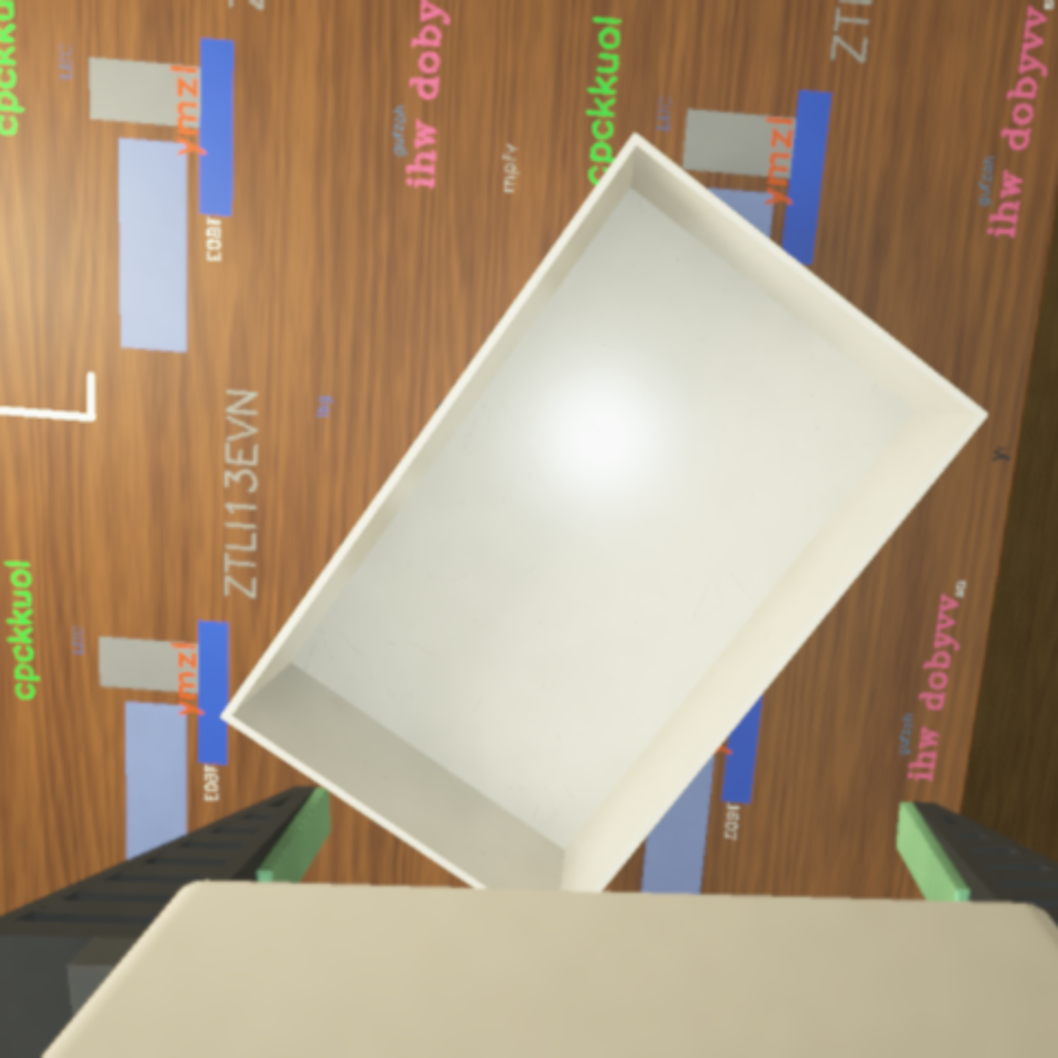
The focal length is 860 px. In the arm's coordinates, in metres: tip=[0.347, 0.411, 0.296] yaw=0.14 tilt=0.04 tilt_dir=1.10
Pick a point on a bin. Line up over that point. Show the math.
Bin: at (602, 541)
Where the gripper would land: (607, 544)
Offset right in the image ≈ -0.002 m
Offset up in the image ≈ 0.002 m
Image right, in the arm's axes = (cos(yaw), sin(yaw)) = (cos(0.14), sin(0.14)) = (0.990, 0.140)
Image up, in the arm's axes = (-sin(yaw), cos(yaw)) = (-0.140, 0.990)
Move = offset right × image right + offset up × image up = -0.002 × (0.990, 0.140) + 0.002 × (-0.140, 0.990) = (-0.002, 0.002) m
Target = tip + move = (0.347, 0.411) + (-0.002, 0.002) = (0.345, 0.413) m
Length of the move = √((-0.002)² + 0.002²) = 0.003 m
Lined up before the move (within 0.02 m)? 0.003 < 0.02, so yes
